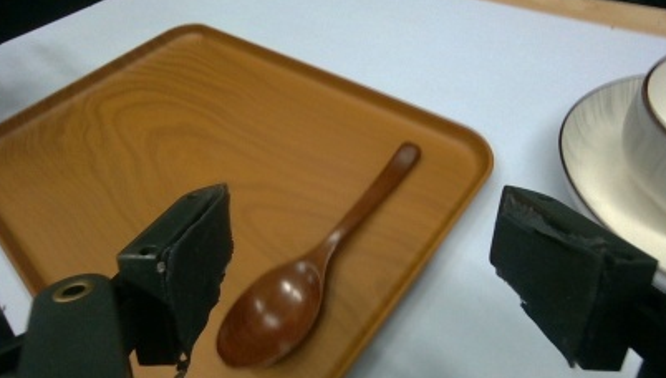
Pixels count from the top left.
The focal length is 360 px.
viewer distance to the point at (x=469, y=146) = 26.0 centimetres
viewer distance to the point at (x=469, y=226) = 22.5 centimetres
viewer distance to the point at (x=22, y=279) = 22.2 centimetres
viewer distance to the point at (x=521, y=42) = 34.6 centimetres
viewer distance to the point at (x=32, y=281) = 22.3 centimetres
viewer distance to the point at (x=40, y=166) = 29.6 centimetres
